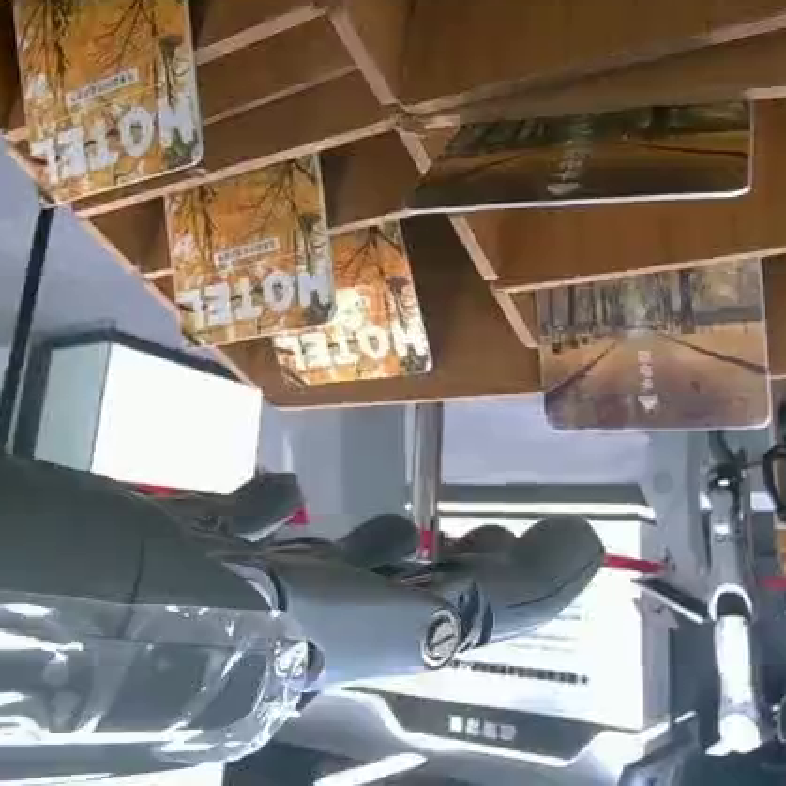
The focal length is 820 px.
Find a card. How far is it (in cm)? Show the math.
Location: (651, 336)
Edge pixels: (541, 359), (766, 343)
Size in the image = √((766 - 541)² + (359 - 343)²) = 226 px
Actual size ≈ 5.3 cm
Distance = focal length × actual size / size in the image = 820 × 5.3 / 226 = 19.2 cm
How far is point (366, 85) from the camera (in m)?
0.168
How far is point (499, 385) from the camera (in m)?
0.221
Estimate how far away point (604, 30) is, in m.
0.143
